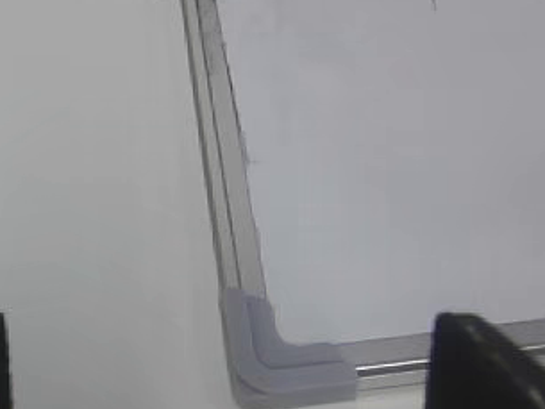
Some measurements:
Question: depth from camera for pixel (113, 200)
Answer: 40.5 cm

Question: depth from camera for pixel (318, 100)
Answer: 43.4 cm

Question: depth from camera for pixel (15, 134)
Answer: 42.8 cm

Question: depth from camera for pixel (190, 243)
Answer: 39.1 cm

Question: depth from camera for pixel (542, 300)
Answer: 37.1 cm

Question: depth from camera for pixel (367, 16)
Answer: 46.5 cm

